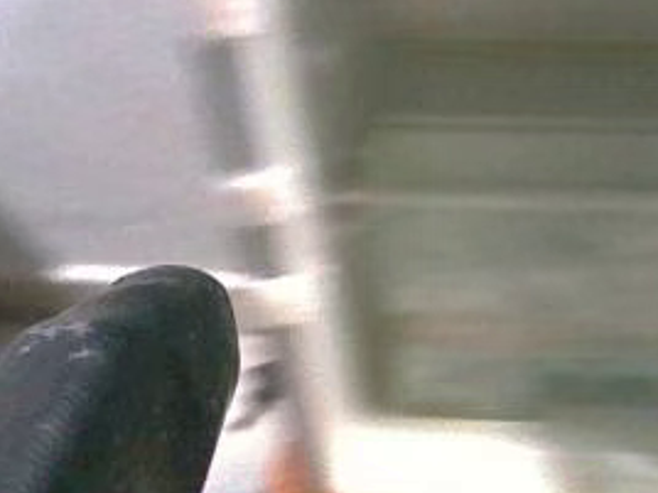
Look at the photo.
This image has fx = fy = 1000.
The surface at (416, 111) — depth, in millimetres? Roughly 807 millimetres
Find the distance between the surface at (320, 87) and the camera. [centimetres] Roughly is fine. Roughly 60 centimetres
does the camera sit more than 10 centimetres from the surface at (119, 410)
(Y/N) N
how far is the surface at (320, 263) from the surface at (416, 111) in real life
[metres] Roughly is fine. Roughly 0.25 metres
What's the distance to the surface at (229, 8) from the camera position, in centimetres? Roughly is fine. Roughly 50 centimetres
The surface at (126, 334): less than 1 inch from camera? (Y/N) N
